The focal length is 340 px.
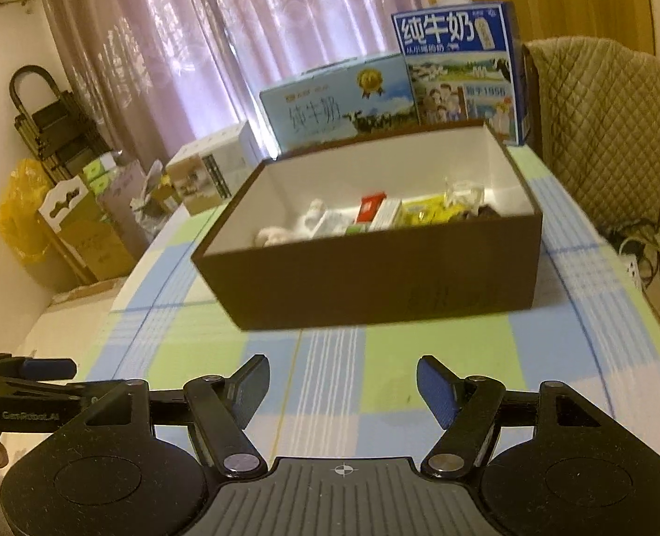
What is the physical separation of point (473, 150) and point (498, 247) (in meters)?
0.243

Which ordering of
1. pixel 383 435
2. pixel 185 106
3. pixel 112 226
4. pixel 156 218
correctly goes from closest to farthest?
1. pixel 383 435
2. pixel 112 226
3. pixel 156 218
4. pixel 185 106

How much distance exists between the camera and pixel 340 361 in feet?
1.124

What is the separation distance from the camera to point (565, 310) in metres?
0.295

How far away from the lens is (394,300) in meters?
0.335

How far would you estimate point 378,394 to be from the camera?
30.1cm

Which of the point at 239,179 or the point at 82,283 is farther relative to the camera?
the point at 82,283

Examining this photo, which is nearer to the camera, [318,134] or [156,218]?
[318,134]

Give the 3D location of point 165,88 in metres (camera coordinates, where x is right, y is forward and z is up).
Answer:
(-0.843, 1.477, 0.916)

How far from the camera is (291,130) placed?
63.3cm

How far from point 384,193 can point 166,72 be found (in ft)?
5.101

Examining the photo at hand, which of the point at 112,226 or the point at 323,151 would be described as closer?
the point at 323,151

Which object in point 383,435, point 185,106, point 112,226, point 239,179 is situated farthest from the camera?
point 185,106

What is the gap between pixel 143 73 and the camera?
1.420m

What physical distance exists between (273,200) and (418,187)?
22.6 cm

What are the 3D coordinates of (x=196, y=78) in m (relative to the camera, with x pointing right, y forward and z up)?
(-0.656, 1.440, 0.927)

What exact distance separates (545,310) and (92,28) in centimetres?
222.6

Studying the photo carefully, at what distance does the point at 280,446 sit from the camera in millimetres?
286

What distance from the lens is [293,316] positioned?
0.380 m

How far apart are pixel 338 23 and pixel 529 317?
145.9 cm

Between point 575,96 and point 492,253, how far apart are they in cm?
59.1

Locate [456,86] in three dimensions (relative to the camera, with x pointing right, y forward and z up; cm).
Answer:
(23.5, 56.8, 34.5)

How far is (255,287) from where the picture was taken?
14.10 inches
